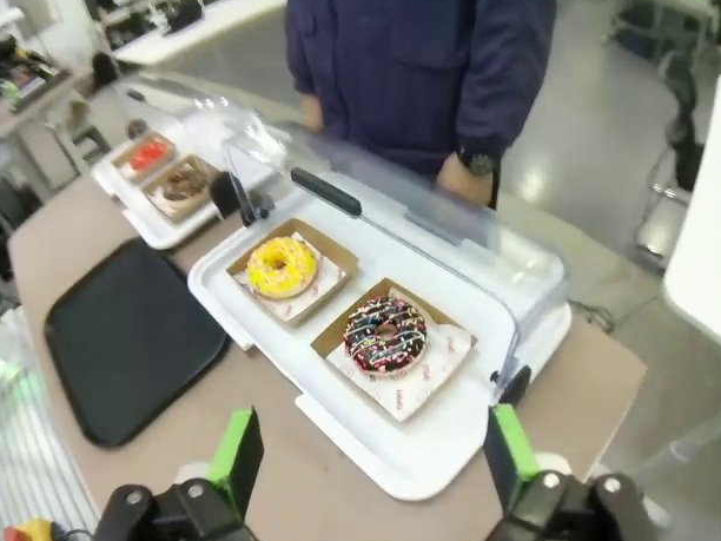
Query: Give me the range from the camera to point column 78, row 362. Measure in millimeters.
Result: ~543 millimeters
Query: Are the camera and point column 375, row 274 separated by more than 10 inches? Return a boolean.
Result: true
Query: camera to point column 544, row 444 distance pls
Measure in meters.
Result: ~0.388 meters
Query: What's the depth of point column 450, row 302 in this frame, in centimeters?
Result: ~51.7 centimeters
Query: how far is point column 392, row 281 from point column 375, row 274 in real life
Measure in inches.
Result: ~2.3 inches
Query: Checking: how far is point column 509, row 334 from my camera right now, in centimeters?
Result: ~47.6 centimeters
